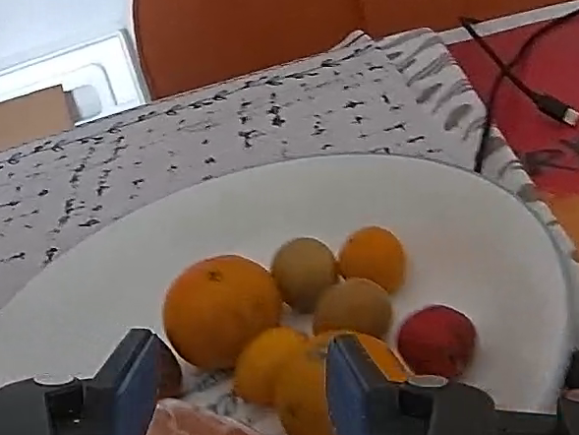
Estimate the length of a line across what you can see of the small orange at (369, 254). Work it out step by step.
Real size ≈ 2.4 cm
Opposite edges: (343, 246), (406, 267)
Size in the image = √((406 − 343)² + (267 − 246)²) = 66 px
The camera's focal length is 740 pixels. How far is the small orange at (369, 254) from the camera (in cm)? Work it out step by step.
Distance = focal length × real size ÷ size in the image = 740 × 2.4 ÷ 66 = 26.9 cm
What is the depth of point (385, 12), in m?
0.780
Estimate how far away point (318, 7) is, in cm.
76.9
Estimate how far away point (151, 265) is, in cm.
30.0
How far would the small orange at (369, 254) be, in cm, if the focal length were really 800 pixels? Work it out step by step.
Distance = focal length × real size ÷ size in the image = 800 × 2.4 ÷ 66 = 29.1 cm
